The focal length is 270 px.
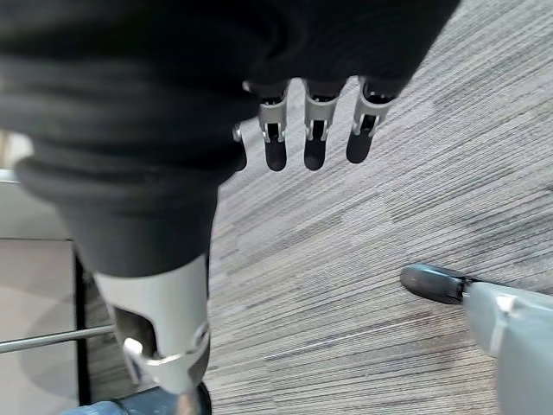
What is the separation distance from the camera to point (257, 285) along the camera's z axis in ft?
2.488

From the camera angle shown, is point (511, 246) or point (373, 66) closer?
point (373, 66)

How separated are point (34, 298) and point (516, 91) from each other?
1.683 metres

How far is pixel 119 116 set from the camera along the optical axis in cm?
4.3

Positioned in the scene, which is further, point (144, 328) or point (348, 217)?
point (348, 217)

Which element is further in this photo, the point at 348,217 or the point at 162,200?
the point at 348,217

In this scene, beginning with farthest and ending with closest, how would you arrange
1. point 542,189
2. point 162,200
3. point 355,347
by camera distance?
point 355,347 → point 542,189 → point 162,200

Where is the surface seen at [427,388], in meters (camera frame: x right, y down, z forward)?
(0.313, 0.322, 0.523)

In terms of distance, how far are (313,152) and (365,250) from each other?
1.569ft

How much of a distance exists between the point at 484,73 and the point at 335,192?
14.27 inches

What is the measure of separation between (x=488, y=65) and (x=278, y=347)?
0.768m

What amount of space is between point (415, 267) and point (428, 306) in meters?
0.078

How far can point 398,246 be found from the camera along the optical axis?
1.889 feet

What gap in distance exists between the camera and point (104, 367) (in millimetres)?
1184

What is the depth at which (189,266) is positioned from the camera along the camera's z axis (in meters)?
0.067

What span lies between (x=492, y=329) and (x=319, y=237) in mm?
380

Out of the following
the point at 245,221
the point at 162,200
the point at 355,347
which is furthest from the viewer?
the point at 245,221

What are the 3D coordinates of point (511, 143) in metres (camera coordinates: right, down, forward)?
(0.454, -0.141, 0.499)

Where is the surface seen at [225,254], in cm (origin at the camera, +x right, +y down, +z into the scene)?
(-11.7, 10.5, 84.0)

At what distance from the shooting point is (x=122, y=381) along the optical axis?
1.100 meters

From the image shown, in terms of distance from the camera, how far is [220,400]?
2.597 feet

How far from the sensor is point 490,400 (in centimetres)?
47.1

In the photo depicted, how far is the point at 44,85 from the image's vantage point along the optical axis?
41 mm
